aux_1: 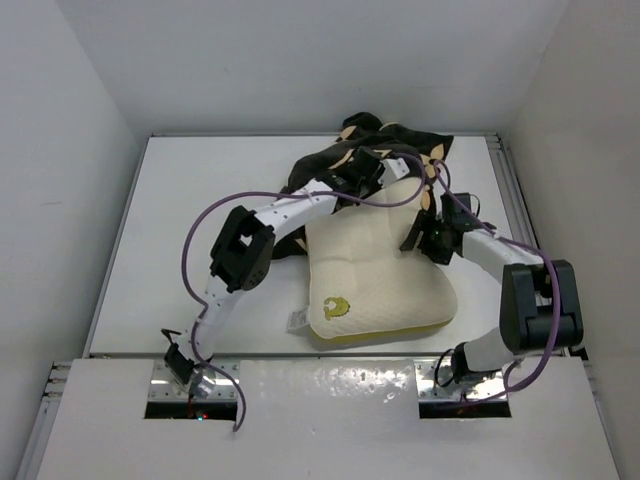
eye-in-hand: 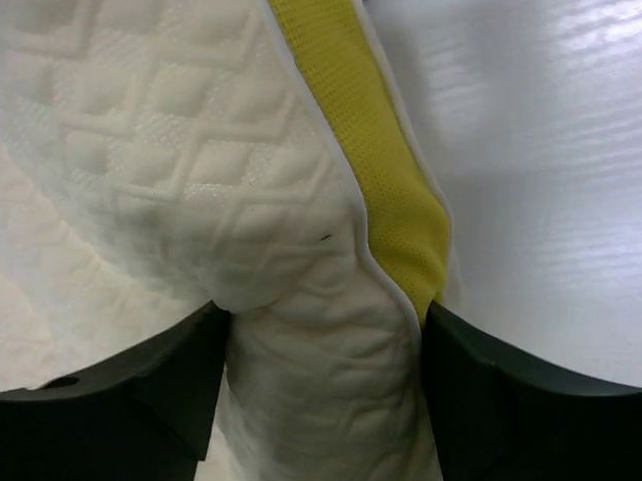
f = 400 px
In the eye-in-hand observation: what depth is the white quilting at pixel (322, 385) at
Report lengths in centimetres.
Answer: 11.7 cm
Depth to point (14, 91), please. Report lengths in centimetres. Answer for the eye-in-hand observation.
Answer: 12.6 cm
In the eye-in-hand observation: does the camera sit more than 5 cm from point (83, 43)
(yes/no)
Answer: yes
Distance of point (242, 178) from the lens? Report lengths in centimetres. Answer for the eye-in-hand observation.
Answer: 10.1 cm
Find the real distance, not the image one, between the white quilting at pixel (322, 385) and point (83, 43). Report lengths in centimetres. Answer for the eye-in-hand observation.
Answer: 11.8 cm
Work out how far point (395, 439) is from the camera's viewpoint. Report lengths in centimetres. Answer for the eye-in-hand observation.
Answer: 11.9 cm
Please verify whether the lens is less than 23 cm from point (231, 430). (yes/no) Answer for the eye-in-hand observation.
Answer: yes
